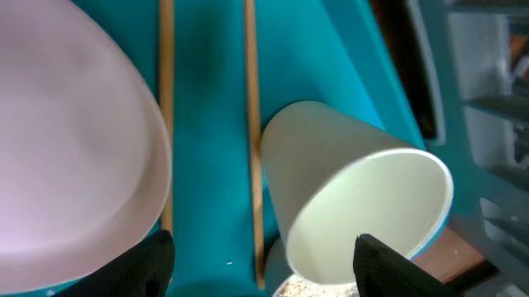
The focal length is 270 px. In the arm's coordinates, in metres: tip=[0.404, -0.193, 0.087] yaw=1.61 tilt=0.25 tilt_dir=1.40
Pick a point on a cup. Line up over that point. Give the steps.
Cup: at (357, 184)
Where the gripper would land: (230, 137)
Gap right in the image ≈ 0.063 m
Gap up in the image ≈ -0.011 m
Image right, in the arm's axes = (cos(yaw), sin(yaw)) = (cos(1.61), sin(1.61)) = (-0.039, 0.999)
Image up, in the arm's axes = (-sin(yaw), cos(yaw)) = (-0.999, -0.039)
Move = gap right · image right + gap up · image up = 0.063 · (-0.039, 0.999) + (-0.011) · (-0.999, -0.039) = (0.009, 0.063) m
Target = tip + move = (0.404, -0.193) + (0.009, 0.063) = (0.413, -0.130) m
Length of the move = √(0.009² + 0.063²) = 0.064 m
Already lined up (within 0.02 m)? 0.064 ≥ 0.02, so no
